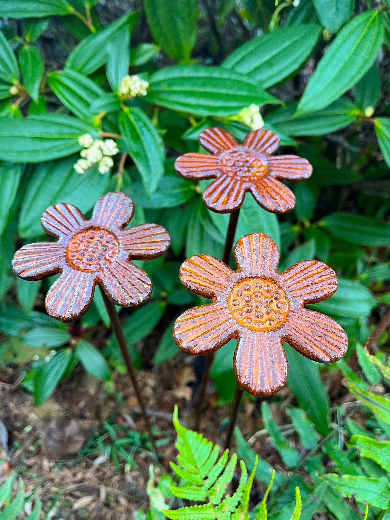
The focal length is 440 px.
> What would you say the width of the green leaf at (205, 90) is? (Unit: millimeters) Roughly is fine.
about 36 mm
> What's the distance from my viewpoint to the ribbed green leaf at (343, 62)? (Unit: millimeters) Roughly is fine.
about 315 mm
> Set the gripper width for the ribbed petal at (260, 362): how wide is it? (Unit: millimeters) Roughly is fine.
about 23 mm
> For a two-finger grasp, how wide is the ribbed green leaf at (343, 62)? (Unit: millimeters) Roughly is fine.
about 31 mm
> From where this photo was taken, how far away is the ribbed petal at (260, 362)? (Unit: millimeters) Roughly is fine.
about 191 mm
> How broad is the rusty metal flower at (259, 312)? (Unit: millimeters) Roughly is fine.
about 82 mm
> What is the Euclidean distance between the rusty metal flower at (259, 312) and the ribbed green leaf at (343, 62)? (Unit: millimeters) Roughly is fine.
about 214 mm
> how big is the green leaf at (205, 90) lengthwise
(Unit: millimeters) Roughly is fine.
about 98 mm
